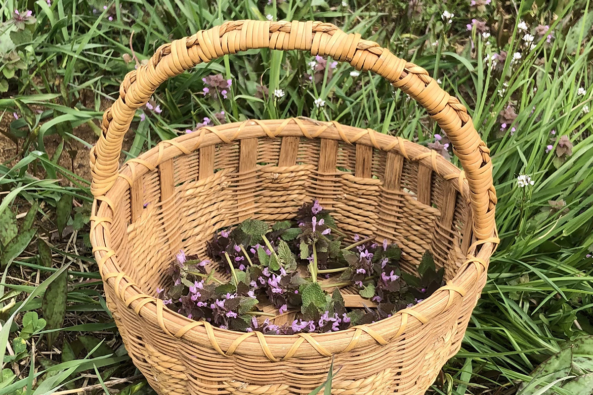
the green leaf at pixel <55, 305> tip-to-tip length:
0.051 meters.
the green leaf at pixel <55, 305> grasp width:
0.016 meters.
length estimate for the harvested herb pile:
0.205 meters.
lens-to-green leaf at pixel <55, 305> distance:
0.573 meters.
